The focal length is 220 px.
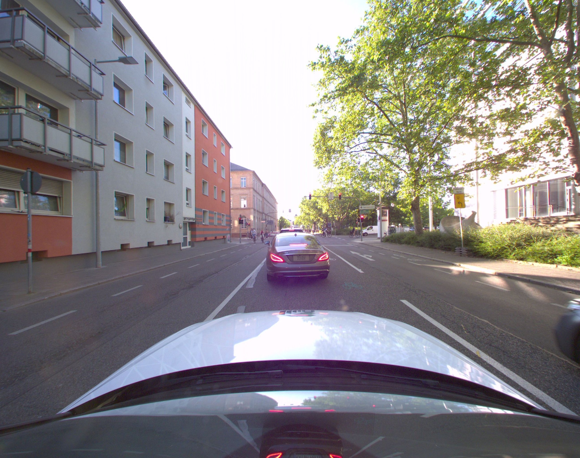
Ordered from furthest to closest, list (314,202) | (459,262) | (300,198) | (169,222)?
(300,198) > (314,202) > (169,222) > (459,262)

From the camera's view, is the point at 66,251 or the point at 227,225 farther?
the point at 227,225

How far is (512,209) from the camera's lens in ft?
74.2

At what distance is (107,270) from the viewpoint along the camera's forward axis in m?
8.57

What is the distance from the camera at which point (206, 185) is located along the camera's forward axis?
20.9m

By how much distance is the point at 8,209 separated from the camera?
6709 mm

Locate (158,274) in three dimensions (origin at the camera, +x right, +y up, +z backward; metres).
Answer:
(-5.20, -1.75, -8.33)

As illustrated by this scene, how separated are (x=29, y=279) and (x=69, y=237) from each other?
67.0 inches

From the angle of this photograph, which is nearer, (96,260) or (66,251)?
(66,251)

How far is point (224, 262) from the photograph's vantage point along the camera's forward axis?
1086 centimetres

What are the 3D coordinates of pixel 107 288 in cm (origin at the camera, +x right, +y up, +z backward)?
(-543, -175, -632)

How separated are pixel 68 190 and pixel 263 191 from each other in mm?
49480

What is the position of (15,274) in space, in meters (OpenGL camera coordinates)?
(-8.60, -1.44, -6.69)

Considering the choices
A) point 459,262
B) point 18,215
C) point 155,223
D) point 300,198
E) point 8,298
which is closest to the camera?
point 8,298

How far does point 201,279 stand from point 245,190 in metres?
39.3

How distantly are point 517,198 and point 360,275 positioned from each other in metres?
26.5

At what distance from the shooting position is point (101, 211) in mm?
9421

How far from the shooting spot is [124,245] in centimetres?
1105

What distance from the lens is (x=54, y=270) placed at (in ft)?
25.6

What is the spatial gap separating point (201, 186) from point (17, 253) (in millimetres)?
13647

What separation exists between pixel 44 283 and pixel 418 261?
45.7 ft

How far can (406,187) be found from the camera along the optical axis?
16.4 metres

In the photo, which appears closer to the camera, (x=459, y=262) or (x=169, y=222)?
(x=459, y=262)
